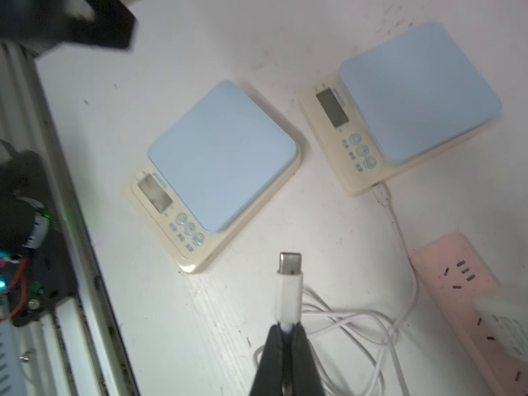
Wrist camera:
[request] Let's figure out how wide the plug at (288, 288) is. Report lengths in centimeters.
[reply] 1 cm.
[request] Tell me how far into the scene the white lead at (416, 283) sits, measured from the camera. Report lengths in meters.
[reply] 0.23 m.
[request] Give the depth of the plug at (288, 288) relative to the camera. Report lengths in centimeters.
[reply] 9 cm.
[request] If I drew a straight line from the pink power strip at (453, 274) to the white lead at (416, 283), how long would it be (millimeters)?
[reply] 34 mm.
